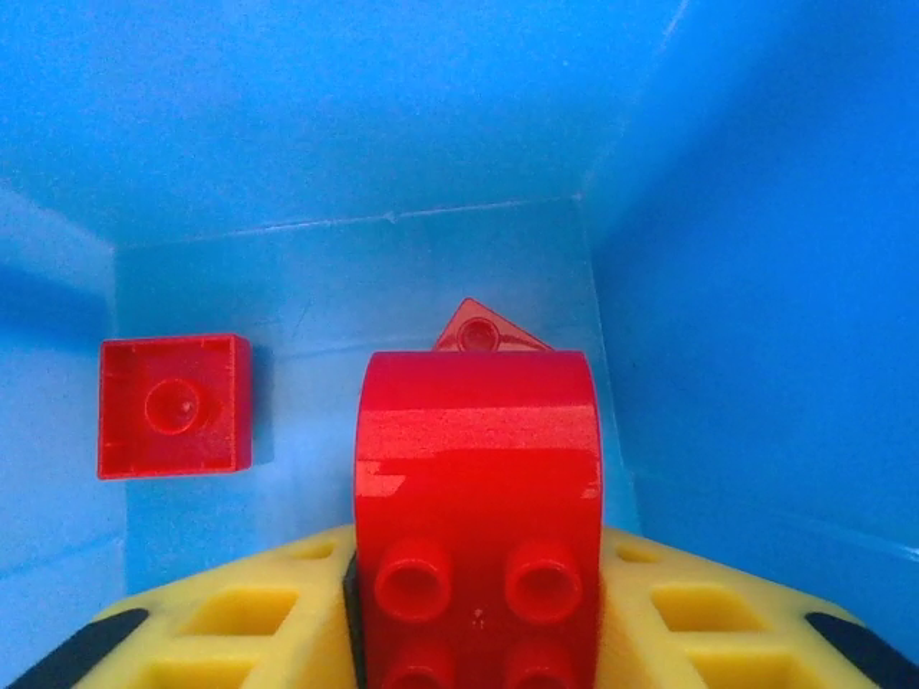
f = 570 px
In the end effector frame, the vertical misalignment between the approach axis and the red brick at 477,460 is 29 mm up.
The distance between the lens and the red brick at 477,460 is 70 mm.
